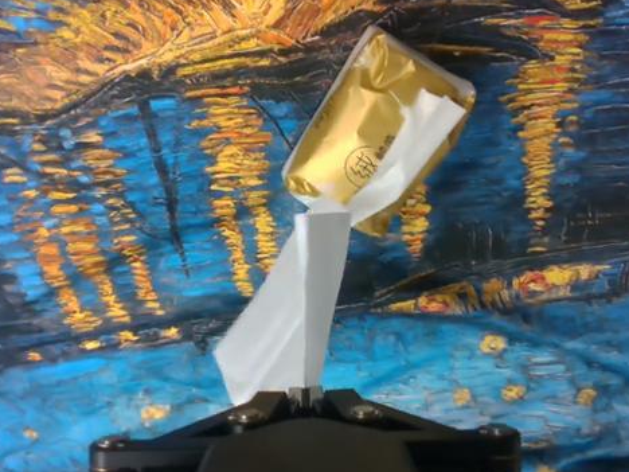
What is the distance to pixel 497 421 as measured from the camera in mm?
660

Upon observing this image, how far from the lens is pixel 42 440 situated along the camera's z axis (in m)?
0.619

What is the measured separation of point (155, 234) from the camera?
514 mm

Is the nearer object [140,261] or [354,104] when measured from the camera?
[354,104]

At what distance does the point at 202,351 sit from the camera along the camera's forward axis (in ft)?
1.909

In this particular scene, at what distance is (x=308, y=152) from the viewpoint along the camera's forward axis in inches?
17.64

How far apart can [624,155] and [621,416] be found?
315 mm

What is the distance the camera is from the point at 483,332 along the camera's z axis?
1.959ft

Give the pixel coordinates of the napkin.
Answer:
[285, 318]

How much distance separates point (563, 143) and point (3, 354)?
531 millimetres

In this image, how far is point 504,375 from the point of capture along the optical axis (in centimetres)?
62.7

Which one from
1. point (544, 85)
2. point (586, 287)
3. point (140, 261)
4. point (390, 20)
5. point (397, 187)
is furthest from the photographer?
point (586, 287)

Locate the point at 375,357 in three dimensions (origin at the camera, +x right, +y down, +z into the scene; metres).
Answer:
(0.061, 0.120, 0.602)

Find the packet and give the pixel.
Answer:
(374, 129)

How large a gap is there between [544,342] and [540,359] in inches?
0.90

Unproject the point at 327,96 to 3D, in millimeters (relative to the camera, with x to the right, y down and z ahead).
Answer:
(10, -106, 461)

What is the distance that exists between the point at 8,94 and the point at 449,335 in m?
0.435

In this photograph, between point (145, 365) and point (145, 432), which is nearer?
point (145, 365)

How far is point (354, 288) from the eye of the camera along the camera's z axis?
559 mm
